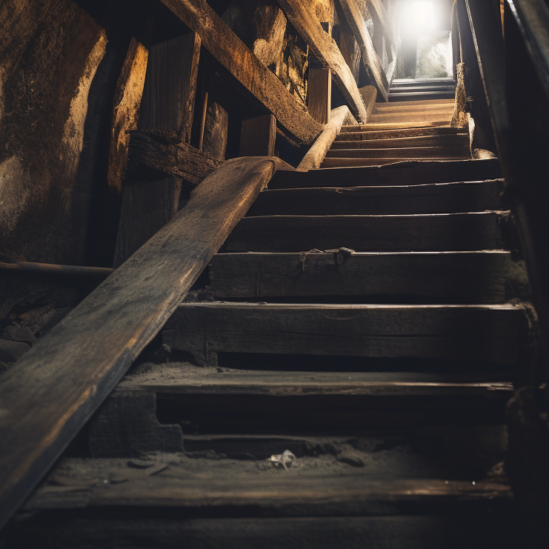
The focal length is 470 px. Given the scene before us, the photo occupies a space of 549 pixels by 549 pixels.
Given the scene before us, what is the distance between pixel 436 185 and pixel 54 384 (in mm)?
1737

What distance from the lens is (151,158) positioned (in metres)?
2.64

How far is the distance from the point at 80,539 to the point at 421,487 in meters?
0.74

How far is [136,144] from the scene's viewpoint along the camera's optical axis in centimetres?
264

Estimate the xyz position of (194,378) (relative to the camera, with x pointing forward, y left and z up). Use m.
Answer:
(1.40, 0.23, -0.30)

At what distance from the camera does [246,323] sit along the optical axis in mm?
1539

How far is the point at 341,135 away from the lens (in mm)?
5311

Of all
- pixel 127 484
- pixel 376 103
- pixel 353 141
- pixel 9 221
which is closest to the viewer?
pixel 127 484

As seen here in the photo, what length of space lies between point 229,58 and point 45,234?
1843mm

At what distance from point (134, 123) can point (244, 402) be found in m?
2.24

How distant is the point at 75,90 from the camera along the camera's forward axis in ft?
8.62

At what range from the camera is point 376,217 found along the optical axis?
6.51ft

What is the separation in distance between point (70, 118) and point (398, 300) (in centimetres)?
206

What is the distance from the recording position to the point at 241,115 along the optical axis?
4.13 m

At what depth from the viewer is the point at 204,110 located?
11.2 ft

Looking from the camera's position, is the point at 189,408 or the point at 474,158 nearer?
the point at 189,408

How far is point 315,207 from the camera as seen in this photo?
2356mm

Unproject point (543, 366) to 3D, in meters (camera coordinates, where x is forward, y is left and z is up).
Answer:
(1.17, -0.68, -0.23)

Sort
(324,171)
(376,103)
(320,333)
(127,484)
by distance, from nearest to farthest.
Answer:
(127,484)
(320,333)
(324,171)
(376,103)

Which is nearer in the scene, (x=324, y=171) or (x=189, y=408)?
(x=189, y=408)

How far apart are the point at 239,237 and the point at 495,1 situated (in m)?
1.33

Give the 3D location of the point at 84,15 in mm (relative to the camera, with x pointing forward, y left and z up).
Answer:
(2586, 1064, 1458)

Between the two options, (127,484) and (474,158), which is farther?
(474,158)
